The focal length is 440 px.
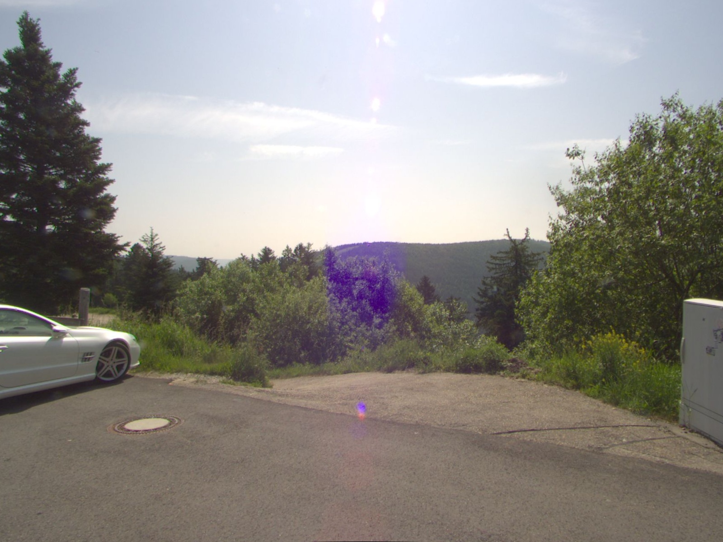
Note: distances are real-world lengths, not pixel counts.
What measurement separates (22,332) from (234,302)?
17590mm

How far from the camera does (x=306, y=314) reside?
15.1 m

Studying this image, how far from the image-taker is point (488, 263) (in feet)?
195

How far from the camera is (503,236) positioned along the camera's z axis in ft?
194

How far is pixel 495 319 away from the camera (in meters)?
59.9

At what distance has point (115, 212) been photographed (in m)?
19.6

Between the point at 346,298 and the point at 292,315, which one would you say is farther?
the point at 346,298

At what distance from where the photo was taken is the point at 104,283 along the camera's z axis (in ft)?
60.6

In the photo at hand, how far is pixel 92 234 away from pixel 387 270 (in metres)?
11.8

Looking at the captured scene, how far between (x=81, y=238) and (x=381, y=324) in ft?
39.8

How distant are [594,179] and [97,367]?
10127 mm

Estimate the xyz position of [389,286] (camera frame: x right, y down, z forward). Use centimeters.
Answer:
(114, 59, 1773)

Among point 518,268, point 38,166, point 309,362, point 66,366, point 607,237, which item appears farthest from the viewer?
point 518,268

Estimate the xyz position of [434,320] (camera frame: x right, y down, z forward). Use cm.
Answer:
(330, 211, 1979)

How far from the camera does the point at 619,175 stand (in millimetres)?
9236

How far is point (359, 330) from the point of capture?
53.3 feet

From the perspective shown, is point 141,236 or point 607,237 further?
point 141,236

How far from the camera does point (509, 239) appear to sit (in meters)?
59.2

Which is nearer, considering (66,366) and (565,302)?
(66,366)

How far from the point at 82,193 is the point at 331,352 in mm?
11694

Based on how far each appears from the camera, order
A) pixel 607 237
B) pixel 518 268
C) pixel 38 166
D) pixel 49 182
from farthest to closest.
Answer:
pixel 518 268, pixel 38 166, pixel 49 182, pixel 607 237

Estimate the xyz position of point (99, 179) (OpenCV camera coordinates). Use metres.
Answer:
(-10.35, -3.49, 17.65)

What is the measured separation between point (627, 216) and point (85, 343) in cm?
1026
